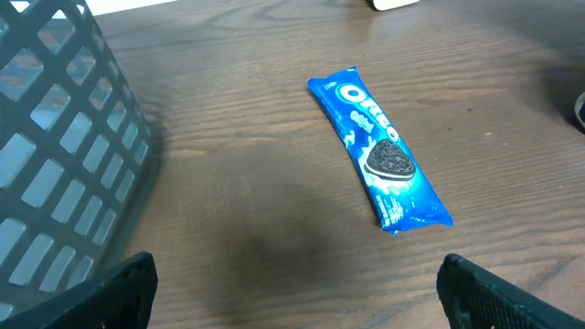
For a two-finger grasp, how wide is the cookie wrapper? 48 mm
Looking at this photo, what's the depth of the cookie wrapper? 241 mm
